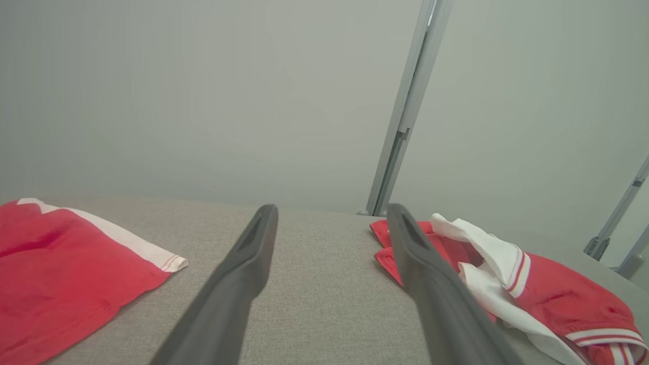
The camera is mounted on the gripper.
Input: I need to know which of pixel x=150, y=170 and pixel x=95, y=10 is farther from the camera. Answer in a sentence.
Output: Pixel x=150, y=170 is the farther one.
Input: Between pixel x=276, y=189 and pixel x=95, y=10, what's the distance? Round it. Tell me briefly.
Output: Just about 20 inches.
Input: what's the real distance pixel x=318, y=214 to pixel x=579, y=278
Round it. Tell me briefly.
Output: approx 15 inches
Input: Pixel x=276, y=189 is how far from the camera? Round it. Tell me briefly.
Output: Roughly 29 inches.
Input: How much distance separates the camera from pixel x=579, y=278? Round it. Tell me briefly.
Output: Around 12 inches.
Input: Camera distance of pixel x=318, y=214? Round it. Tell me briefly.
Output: About 19 inches from the camera.
